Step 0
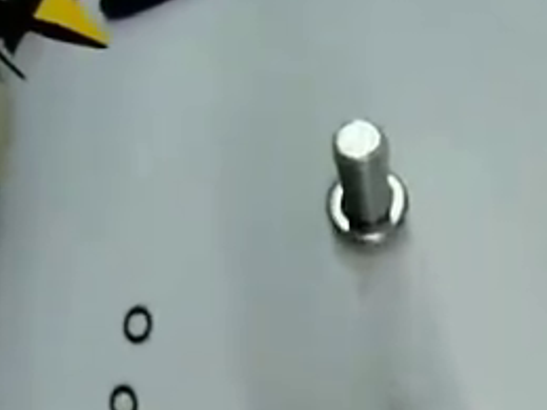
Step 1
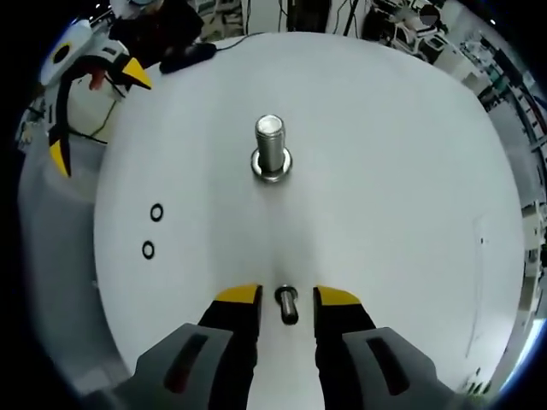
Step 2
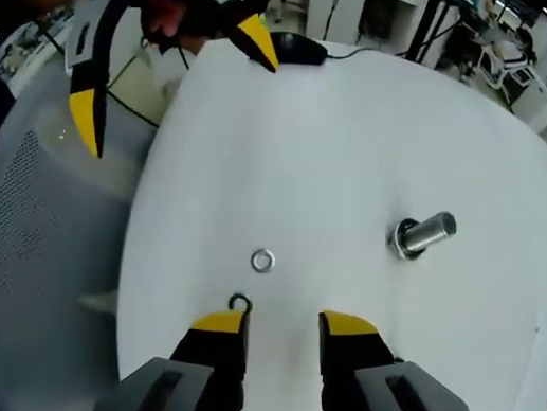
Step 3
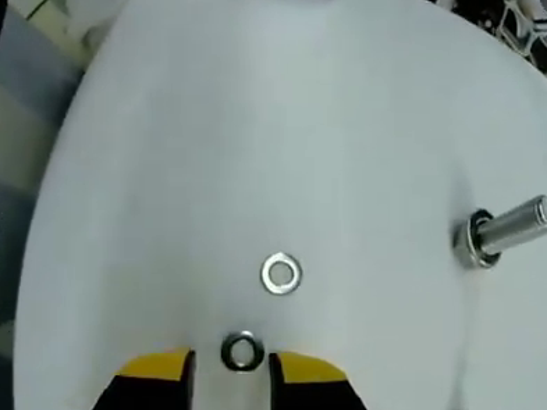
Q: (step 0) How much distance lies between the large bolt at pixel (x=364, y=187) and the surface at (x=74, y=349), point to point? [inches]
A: 7.0 inches
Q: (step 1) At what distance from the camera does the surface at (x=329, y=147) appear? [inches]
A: 6.9 inches
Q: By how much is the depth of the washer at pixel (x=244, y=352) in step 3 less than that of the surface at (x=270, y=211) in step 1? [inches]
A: 1.6 inches
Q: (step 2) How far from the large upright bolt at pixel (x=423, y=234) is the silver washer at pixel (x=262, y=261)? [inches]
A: 5.0 inches
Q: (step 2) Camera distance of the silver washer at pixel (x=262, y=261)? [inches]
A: 7.0 inches
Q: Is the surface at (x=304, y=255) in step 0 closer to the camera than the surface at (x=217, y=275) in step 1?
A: nope
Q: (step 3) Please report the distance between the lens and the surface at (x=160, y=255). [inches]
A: 5.1 inches
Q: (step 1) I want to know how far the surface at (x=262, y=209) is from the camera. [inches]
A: 6.3 inches
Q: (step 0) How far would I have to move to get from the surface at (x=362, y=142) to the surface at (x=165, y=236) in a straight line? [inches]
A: 5.1 inches
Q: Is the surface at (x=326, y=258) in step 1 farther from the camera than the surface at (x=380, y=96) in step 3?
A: nope
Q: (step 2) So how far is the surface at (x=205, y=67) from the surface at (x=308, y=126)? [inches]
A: 7.4 inches
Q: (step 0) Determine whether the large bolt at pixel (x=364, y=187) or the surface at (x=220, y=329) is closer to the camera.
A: the large bolt at pixel (x=364, y=187)
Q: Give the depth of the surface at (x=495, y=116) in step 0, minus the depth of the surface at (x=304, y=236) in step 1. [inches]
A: 2.4 inches
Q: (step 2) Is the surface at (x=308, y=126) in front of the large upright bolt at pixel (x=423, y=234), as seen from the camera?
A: nope
